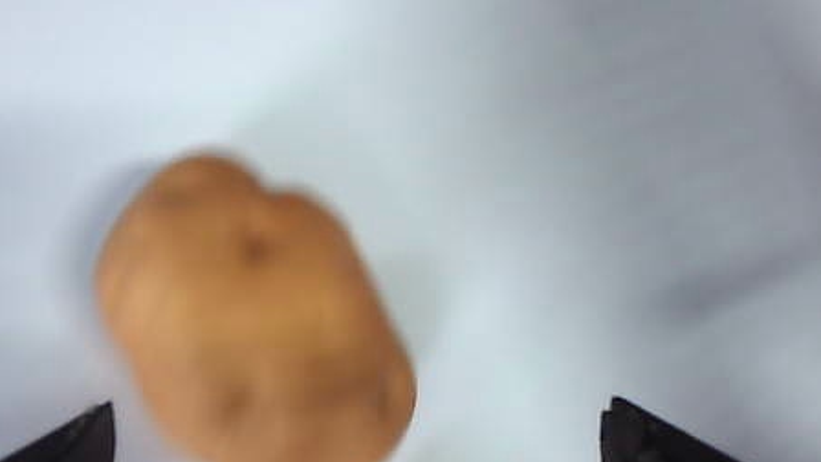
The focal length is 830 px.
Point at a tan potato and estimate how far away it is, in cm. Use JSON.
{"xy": [244, 314], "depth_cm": 19.2}
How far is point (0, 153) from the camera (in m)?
0.242
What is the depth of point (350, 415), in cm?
20.2
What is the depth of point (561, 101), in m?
0.322
